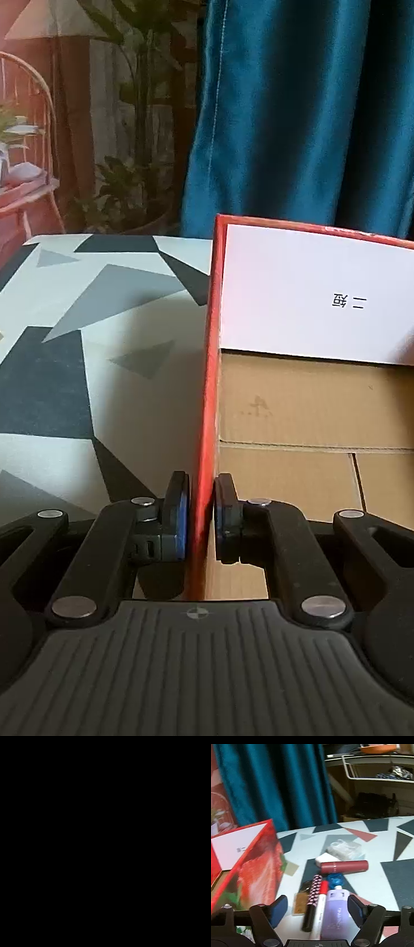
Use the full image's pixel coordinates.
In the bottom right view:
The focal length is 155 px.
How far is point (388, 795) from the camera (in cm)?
97.7
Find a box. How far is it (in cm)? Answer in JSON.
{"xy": [221, 874], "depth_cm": 41.2}
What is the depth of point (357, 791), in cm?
104.1
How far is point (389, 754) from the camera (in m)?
0.44
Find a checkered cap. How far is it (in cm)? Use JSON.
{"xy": [313, 899], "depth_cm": 26.7}
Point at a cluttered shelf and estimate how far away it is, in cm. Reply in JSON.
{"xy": [396, 748], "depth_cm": 43.8}
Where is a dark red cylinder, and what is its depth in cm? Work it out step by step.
Pixel: (344, 867)
Opposite edges: (320, 868), (368, 865)
Apparent size = √((368 - 320)² + (868 - 865)²) = 48 px
Physical size ≈ 10.0 cm
Distance from the camera = focal length × physical size / apparent size = 155 × 10.0 / 48 = 32.3 cm
